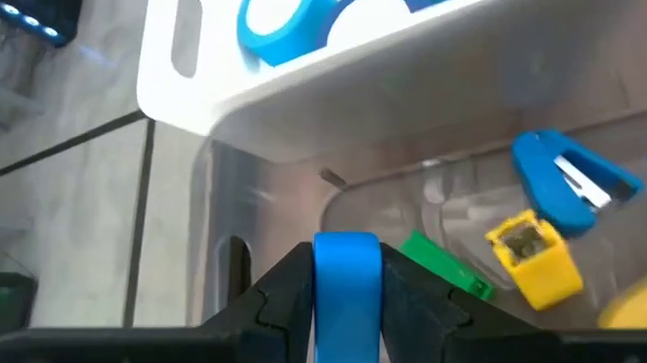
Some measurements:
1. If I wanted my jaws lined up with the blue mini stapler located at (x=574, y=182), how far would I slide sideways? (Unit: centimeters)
right: 8.5 cm
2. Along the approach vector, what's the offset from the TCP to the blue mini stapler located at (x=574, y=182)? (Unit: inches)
1.0 in
